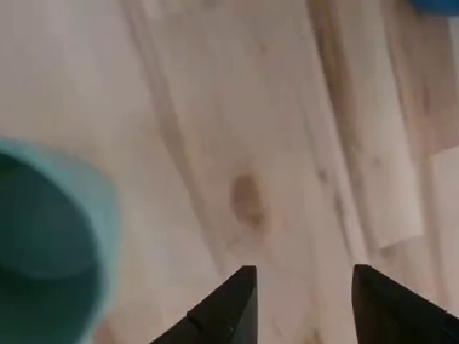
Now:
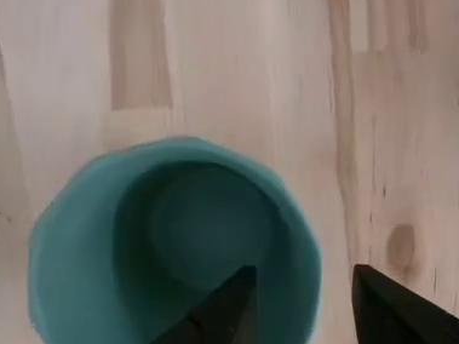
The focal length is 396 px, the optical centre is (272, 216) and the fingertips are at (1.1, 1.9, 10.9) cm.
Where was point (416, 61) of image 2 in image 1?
[211, 17]
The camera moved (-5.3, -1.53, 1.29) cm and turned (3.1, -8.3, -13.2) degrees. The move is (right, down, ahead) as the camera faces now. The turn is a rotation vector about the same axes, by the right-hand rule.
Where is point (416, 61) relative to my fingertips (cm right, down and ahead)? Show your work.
Same point in image 1: (211, 17)
Lens distortion: small
Corrected for the turn = (211, 17) rotated by (-3.1, 8.3, 13.2) degrees = (312, 42)
Disparity in x = 312 − 416 = -104 px
Pixels from centre = 312 − 272 = 40 px
Depth = (focal length × move right − pixels from centre × move ahead) ÷ disparity = (396 × (-5.3) − 40 × 1.29) ÷ (-104) = (-2098.8 − 51.6) ÷ (-104) = -2150.4 ÷ (-104) = 20.7 cm
Right of the camera = (x − centre x) × depth ÷ focal length = (416 − 272) × 20.7 ÷ 396 = 7.5 cm
Down from the camera = (y − centre y) × depth ÷ focal length = (61 − 216) × 20.7 ÷ 396 = -8.1 cm
From the fingertips = (right, down, depth) − fingertips = (7.5, -8.1, 20.7) − (1.1, 1.9, 10.9) = (6.4, -10.0, 9.8) cm
Between the fingers? no
